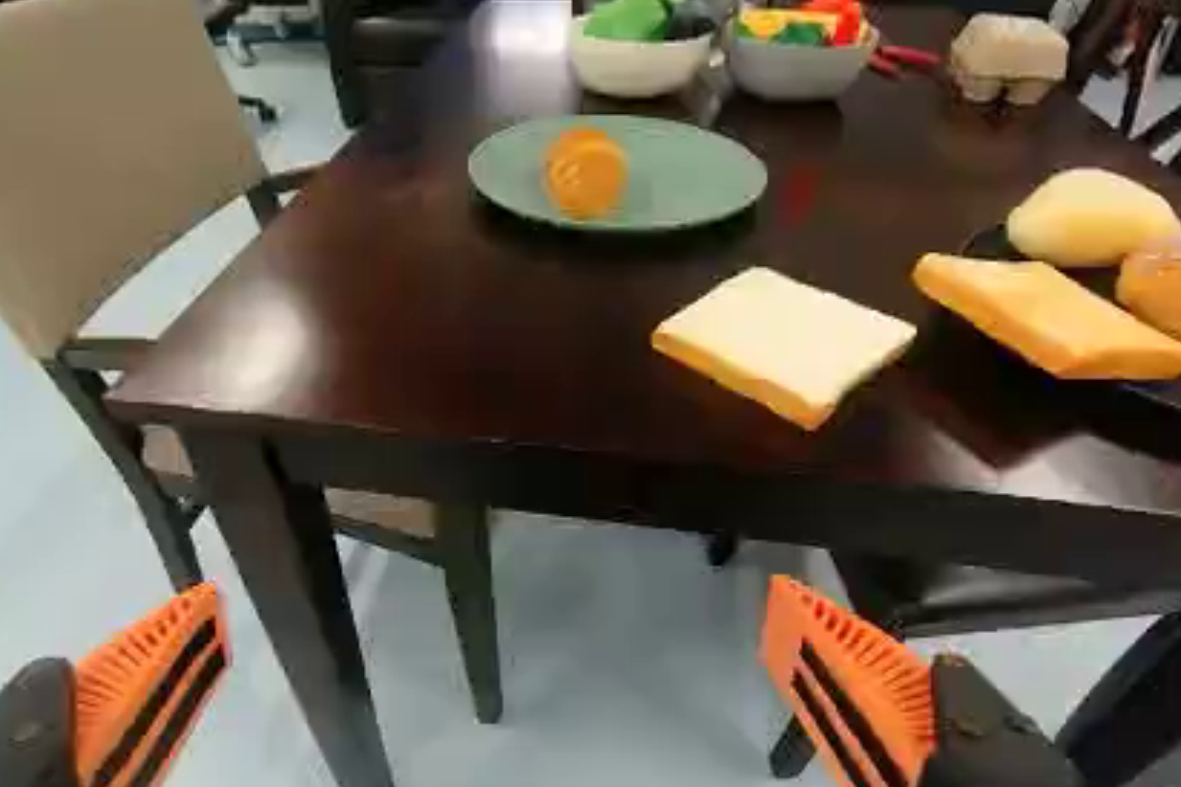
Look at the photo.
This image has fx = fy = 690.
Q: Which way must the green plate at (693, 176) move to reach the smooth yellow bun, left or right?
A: right
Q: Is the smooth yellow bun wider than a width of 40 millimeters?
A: Yes.
